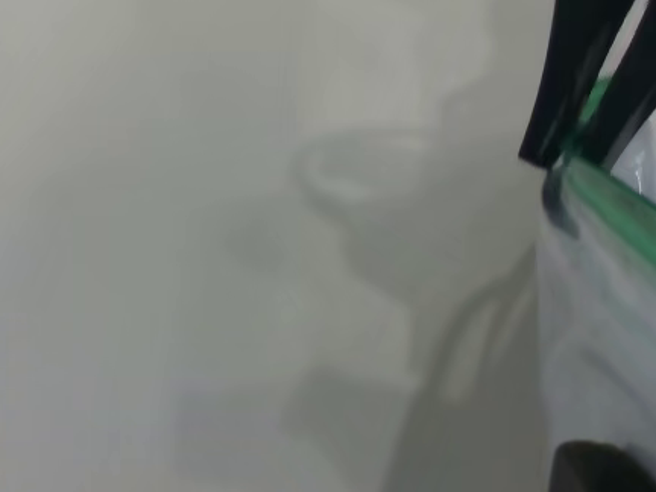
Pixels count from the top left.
Please identify which of pixel (x=268, y=432) and pixel (x=357, y=20) is nearest the camera. -> Pixel (x=268, y=432)
Find the real distance, not the image one, between pixel (x=178, y=328) and pixel (x=356, y=31). Don't use digits. -> One hundred sixty millimetres
In terms of depth, which comes first from the camera: pixel (x=356, y=31) or pixel (x=384, y=343)? -> Pixel (x=384, y=343)
What's the distance from my viewpoint to pixel (x=178, y=328)? Don't use digits. -> Three hundred fifty-five millimetres
How far from the camera would you say pixel (x=324, y=319) is? Don't use digits. -> Three hundred fifty-two millimetres
At what distance from the camera does pixel (x=149, y=419) appear? Don't use digits. -> Three hundred thirty-three millimetres
